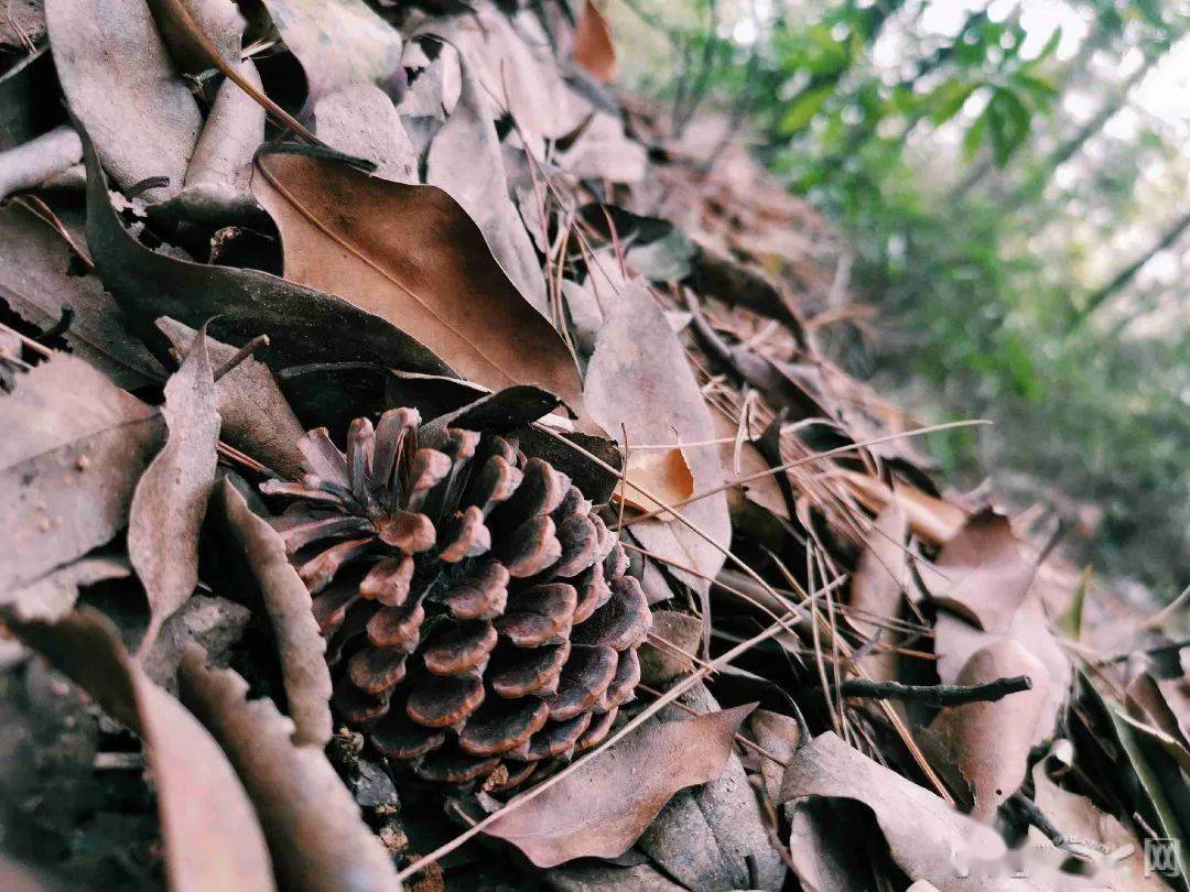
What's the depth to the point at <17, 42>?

18.6 centimeters

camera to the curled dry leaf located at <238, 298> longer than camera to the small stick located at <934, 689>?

nope

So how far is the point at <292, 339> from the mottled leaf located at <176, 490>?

3.6 centimeters

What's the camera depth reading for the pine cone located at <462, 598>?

15.0 centimeters

